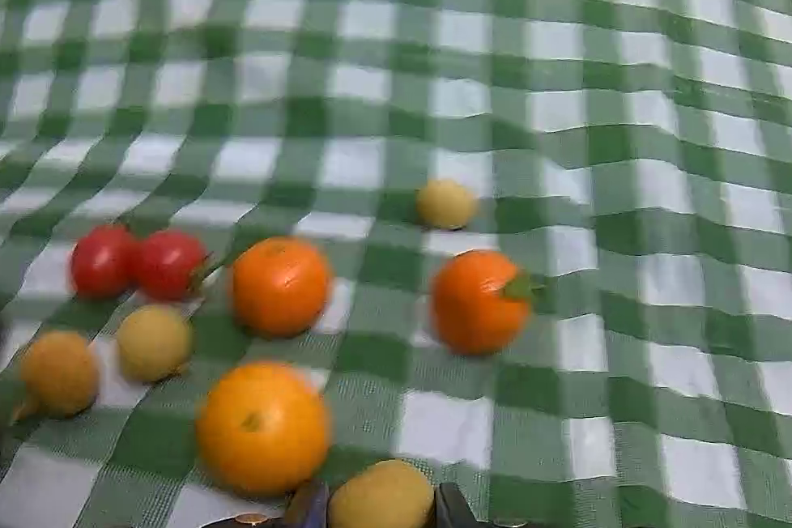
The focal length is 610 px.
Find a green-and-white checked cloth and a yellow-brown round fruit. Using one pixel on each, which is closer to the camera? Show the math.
Green-and-white checked cloth: at (723, 71), depth ≈ 32.5 cm
Yellow-brown round fruit: at (444, 203), depth ≈ 29.3 cm
Depths: 29.3 < 32.5
Closer: yellow-brown round fruit
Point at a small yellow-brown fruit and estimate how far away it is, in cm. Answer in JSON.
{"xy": [152, 342], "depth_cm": 20.0}
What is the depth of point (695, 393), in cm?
22.8
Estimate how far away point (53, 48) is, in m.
0.354
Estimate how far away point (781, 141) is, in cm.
30.3
